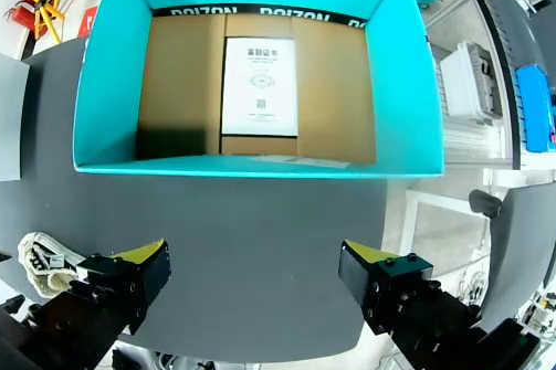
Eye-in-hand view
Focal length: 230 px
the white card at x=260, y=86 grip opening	11 cm
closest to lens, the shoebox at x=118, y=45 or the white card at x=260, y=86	the shoebox
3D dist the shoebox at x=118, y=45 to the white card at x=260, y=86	22 cm
